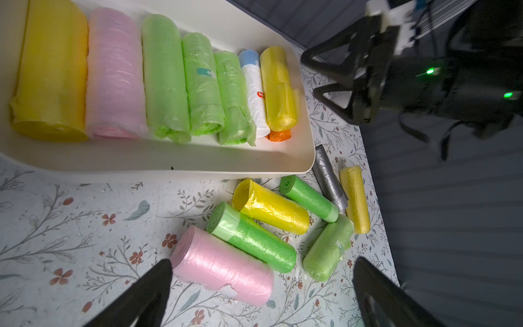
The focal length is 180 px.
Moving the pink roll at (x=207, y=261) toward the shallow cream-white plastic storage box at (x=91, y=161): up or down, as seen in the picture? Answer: up
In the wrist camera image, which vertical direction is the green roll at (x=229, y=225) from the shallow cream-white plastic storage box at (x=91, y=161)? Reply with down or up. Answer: down
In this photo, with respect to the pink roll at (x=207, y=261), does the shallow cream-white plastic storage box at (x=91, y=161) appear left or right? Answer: left
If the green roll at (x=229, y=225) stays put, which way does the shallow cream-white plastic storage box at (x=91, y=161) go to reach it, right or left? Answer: right
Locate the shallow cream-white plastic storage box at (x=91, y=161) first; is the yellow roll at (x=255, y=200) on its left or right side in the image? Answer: right
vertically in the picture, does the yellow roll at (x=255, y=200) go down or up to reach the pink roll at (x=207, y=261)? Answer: down
